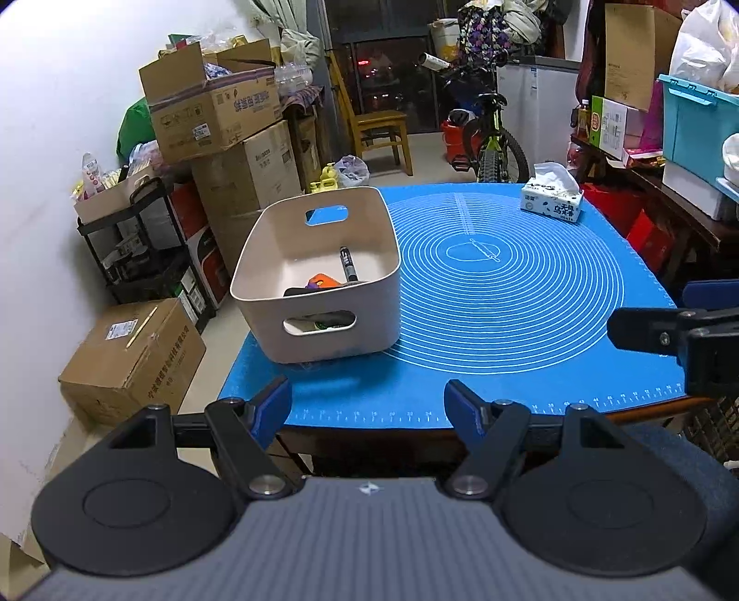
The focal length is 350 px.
hey which is further back, the beige rectangular plastic bin or the spot at pixel (553,127)
Reply in plain English.

My answer is the spot at pixel (553,127).

